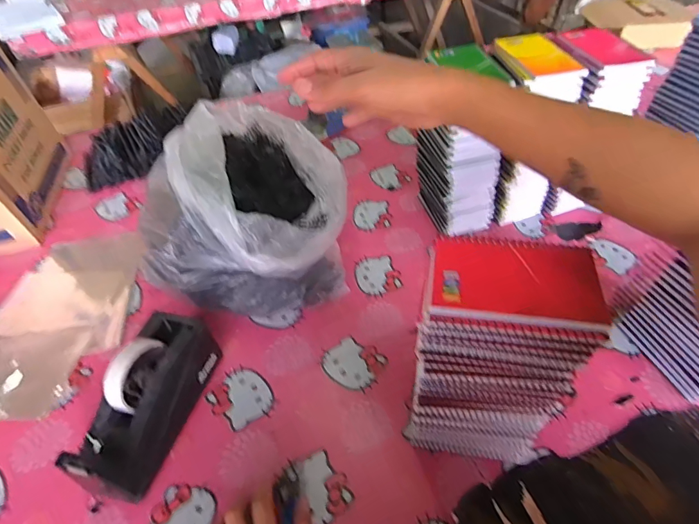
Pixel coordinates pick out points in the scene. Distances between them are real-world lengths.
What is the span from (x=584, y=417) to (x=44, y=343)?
77.4cm

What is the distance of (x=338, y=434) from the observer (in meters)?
0.532

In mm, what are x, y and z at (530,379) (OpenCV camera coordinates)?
(160, 104, 349)

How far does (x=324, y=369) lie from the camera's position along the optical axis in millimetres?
591

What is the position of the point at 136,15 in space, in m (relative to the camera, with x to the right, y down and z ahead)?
(-0.842, -0.983, 1.722)

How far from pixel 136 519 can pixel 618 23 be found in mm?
1748

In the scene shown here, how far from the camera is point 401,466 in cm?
50.0

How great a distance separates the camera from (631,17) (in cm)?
126.1

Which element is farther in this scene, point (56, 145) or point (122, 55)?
point (122, 55)

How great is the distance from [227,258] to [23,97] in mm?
657

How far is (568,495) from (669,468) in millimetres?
141

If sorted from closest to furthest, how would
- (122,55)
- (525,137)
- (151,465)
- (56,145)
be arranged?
(525,137) < (151,465) < (56,145) < (122,55)

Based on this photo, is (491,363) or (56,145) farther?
(56,145)

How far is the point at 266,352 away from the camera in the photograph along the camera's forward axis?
62.1cm

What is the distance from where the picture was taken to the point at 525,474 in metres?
0.479

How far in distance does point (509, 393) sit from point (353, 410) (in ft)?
0.790

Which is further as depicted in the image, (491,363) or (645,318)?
(645,318)

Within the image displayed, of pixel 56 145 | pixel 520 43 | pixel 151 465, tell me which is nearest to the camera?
pixel 151 465

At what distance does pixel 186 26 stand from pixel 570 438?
2.066 metres

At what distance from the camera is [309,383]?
1.906 feet

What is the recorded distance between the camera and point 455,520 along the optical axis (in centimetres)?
45.3

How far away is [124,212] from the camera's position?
867 millimetres

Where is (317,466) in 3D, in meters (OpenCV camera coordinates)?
(-0.037, 0.251, 0.508)
